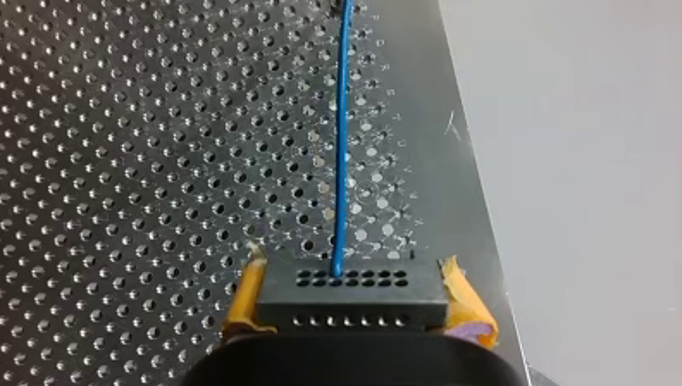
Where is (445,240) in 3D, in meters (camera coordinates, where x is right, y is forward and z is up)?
(0.075, 0.370, -0.034)

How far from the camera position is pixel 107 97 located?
40.2 cm

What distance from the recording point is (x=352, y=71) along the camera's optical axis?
395 mm

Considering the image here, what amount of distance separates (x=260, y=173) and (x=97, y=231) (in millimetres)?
129

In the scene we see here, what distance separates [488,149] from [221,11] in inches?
9.08

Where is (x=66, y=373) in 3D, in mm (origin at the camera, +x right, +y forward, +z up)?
(-197, 370, -129)

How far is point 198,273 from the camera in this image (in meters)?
0.376

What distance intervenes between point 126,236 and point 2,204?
101mm

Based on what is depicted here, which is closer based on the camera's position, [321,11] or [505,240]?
[505,240]

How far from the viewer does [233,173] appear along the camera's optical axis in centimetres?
38.7

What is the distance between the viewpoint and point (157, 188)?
38.9 centimetres

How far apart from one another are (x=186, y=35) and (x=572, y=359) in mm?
376

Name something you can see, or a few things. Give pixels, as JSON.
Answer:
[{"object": "black connector", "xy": [353, 295]}, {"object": "cable", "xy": [343, 142]}]

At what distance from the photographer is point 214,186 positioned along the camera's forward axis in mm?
388

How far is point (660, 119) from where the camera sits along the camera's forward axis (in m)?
0.385

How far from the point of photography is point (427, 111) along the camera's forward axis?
1.267ft
